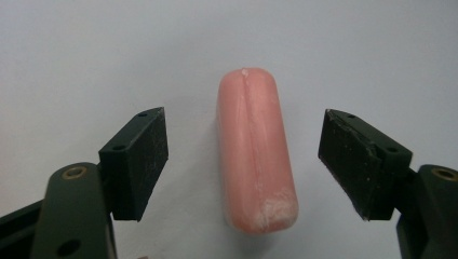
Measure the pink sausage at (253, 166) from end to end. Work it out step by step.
True span ≈ 7.5 cm
Edges: (236, 71), (266, 232)
Span in the image = √((266 - 236)² + (232 - 71)²) = 164 px
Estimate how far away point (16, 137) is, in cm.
14.9
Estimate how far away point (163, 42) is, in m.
0.182
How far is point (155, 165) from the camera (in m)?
0.095
